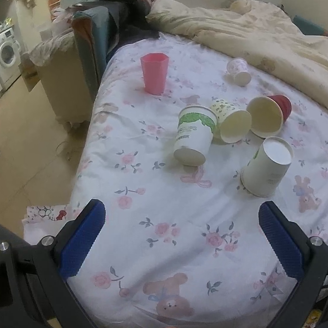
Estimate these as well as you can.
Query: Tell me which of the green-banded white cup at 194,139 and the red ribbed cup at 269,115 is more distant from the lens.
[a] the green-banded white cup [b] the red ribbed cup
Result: b
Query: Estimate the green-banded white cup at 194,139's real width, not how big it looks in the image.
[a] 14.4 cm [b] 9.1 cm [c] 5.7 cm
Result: c
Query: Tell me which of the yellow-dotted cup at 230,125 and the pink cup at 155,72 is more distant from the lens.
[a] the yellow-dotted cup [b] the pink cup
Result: b
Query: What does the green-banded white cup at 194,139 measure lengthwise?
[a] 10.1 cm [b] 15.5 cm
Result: a
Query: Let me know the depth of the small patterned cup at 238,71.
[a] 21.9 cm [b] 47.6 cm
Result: b
